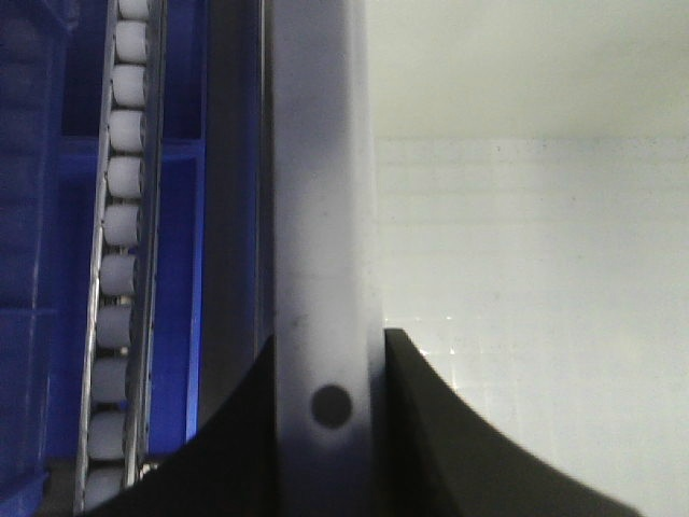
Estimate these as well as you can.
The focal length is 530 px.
Can you tell how far pixel (x=301, y=89) is from the camera?
roughly 0.098 metres
distance camera pixel (x=443, y=306)
roughly 0.300 metres
What's the depth of pixel (x=322, y=142) in this frame?
roughly 0.097 metres
the depth at pixel (x=440, y=58)?
roughly 0.238 metres
I'd like the distance from the camera to pixel (x=221, y=345).
roughly 0.333 metres
what is distance of pixel (x=405, y=18) to the camera
roughly 0.209 metres
Measure pixel (x=322, y=142) to pixel (x=405, y=18), straight line.
roughly 0.134 metres
